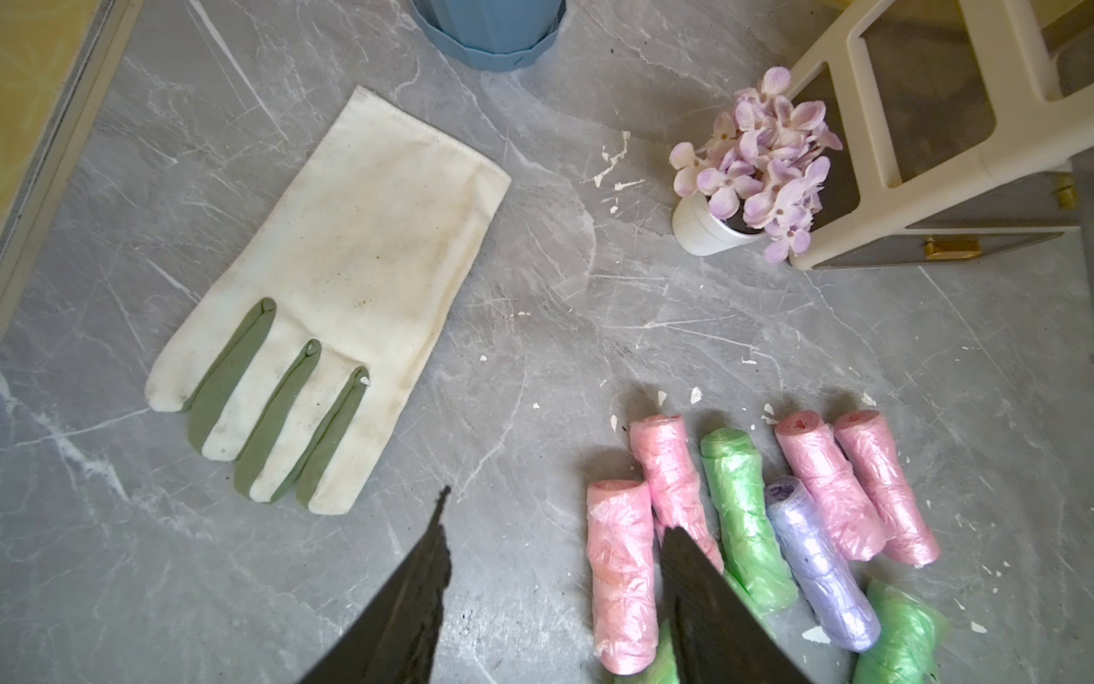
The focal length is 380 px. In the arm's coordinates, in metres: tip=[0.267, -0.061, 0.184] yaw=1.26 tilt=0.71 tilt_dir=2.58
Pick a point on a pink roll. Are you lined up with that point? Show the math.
Pink roll: pixel (658, 435)
Where the gripper would land, going straight down: (497, 468)
Gap right in the picture ~ 0.103 m
Gap up in the picture ~ 0.019 m
Picture right, in the arm's axes = (cos(yaw), sin(yaw)) = (cos(1.26), sin(1.26)) = (0.306, 0.952)
Picture up, in the arm's axes = (-sin(yaw), cos(yaw)) = (-0.952, 0.306)
Move = gap right * picture right + gap up * picture up = 0.103 * (0.306, 0.952) + 0.019 * (-0.952, 0.306) = (0.013, 0.104) m
New position = tip + move = (0.267, -0.061) + (0.013, 0.104) = (0.280, 0.043) m
Distance to move = sqrt(0.013**2 + 0.104**2) = 0.105 m
Lined up (within 0.02 m)? 0.105 >= 0.02, so no
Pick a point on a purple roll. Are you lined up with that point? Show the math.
Purple roll: pixel (841, 606)
Where the gripper would land, going straight down: (497, 468)
Gap right in the picture ~ 0.236 m
Gap up in the picture ~ -0.090 m
Picture right, in the arm's axes = (cos(yaw), sin(yaw)) = (cos(1.26), sin(1.26)) = (0.306, 0.952)
Picture up, in the arm's axes = (-sin(yaw), cos(yaw)) = (-0.952, 0.306)
Move = gap right * picture right + gap up * picture up = 0.236 * (0.306, 0.952) + (-0.090) * (-0.952, 0.306) = (0.158, 0.197) m
New position = tip + move = (0.267, -0.061) + (0.158, 0.197) = (0.425, 0.136) m
Distance to move = sqrt(0.158**2 + 0.197**2) = 0.253 m
Lined up (within 0.02 m)? 0.253 >= 0.02, so no
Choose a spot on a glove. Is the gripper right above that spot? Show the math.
Glove: pixel (290, 364)
Where the gripper would land, going straight down: (497, 468)
Gap right in the picture ~ -0.131 m
Gap up in the picture ~ 0.062 m
Picture right, in the arm's axes = (cos(yaw), sin(yaw)) = (cos(1.26), sin(1.26)) = (0.306, 0.952)
Picture up, in the arm's axes = (-sin(yaw), cos(yaw)) = (-0.952, 0.306)
Move = gap right * picture right + gap up * picture up = -0.131 * (0.306, 0.952) + 0.062 * (-0.952, 0.306) = (-0.099, -0.106) m
New position = tip + move = (0.267, -0.061) + (-0.099, -0.106) = (0.168, -0.167) m
Distance to move = sqrt((-0.099)**2 + (-0.106)**2) = 0.145 m
Lined up (within 0.02 m)? 0.145 >= 0.02, so no
